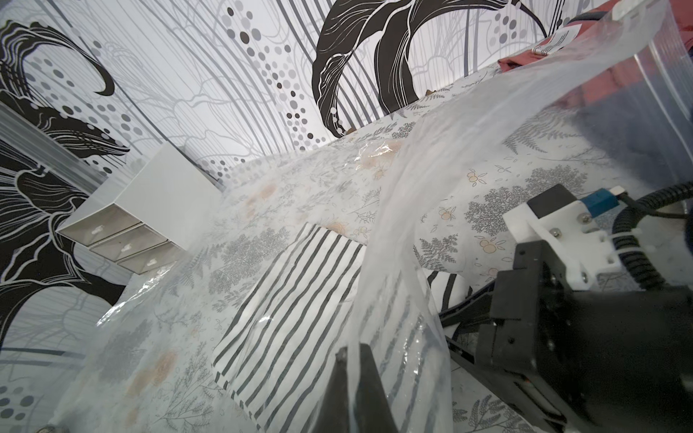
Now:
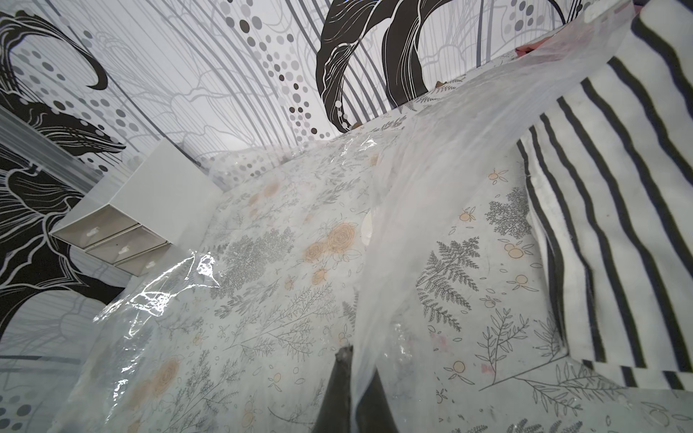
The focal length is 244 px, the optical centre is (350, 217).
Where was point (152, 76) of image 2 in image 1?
[156, 83]
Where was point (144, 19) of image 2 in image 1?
[151, 30]
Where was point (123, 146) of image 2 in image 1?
[128, 149]
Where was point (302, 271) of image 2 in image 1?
[295, 267]
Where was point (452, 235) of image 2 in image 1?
[434, 233]
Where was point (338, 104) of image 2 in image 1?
[333, 110]
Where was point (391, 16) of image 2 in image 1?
[382, 29]
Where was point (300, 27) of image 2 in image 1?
[297, 38]
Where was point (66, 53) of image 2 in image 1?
[76, 61]
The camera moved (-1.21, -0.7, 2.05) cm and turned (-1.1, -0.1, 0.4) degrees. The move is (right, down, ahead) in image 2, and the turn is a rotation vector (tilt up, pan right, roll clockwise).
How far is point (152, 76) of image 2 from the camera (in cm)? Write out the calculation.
Match in image 1: (156, 83)
Lens distortion: small, but non-square pixels can throw off triangulation
Depth ~ 42.9 cm
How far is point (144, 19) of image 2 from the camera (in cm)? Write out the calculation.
Match in image 1: (151, 30)
Lens distortion: small, but non-square pixels can throw off triangulation
Depth ~ 37.7 cm
